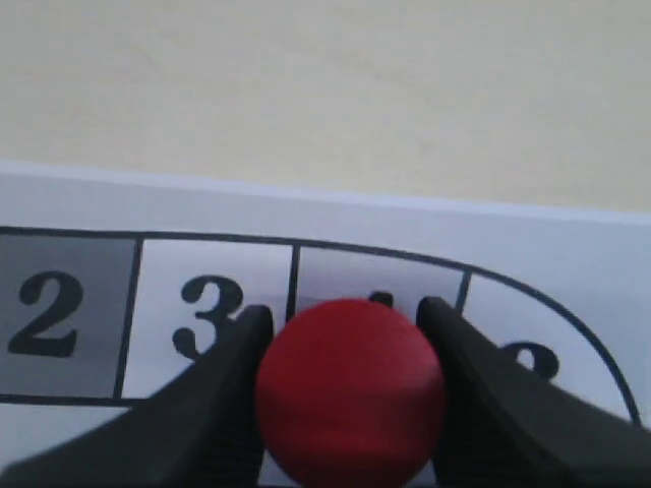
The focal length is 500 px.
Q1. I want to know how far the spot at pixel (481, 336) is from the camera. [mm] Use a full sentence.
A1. The z-distance from the camera to the spot at pixel (481, 336) is 96 mm.

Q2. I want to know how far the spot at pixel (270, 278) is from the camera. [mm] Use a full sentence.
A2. The z-distance from the camera to the spot at pixel (270, 278) is 145 mm.

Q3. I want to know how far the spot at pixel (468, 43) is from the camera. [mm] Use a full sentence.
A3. The z-distance from the camera to the spot at pixel (468, 43) is 161 mm.

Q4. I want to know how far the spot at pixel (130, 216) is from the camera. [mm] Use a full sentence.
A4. The z-distance from the camera to the spot at pixel (130, 216) is 149 mm.

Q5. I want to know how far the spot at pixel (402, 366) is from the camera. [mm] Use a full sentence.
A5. The z-distance from the camera to the spot at pixel (402, 366) is 88 mm.

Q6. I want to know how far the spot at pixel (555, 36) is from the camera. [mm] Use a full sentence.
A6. The z-distance from the camera to the spot at pixel (555, 36) is 161 mm.

